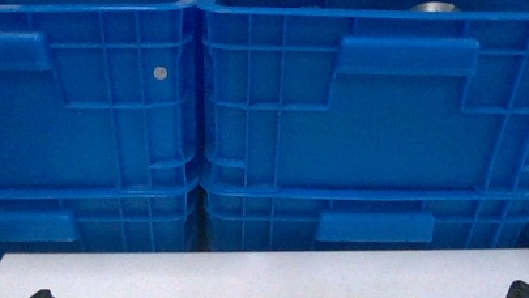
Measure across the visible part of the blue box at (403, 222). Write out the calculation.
True size ≈ 29.9 cm
Endpoints: (205, 216), (524, 226)
Size in the image = √((524 − 205)² + (226 − 216)²) = 319 px
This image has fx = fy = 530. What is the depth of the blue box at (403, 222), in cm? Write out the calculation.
Depth = focal length × true size / size in the image = 530 × 29.9 / 319 = 49.7 cm
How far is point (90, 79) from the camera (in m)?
0.407
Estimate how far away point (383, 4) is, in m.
0.788
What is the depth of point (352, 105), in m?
0.426
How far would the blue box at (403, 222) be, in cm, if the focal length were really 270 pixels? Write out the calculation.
Depth = focal length × true size / size in the image = 270 × 29.9 / 319 = 25.3 cm
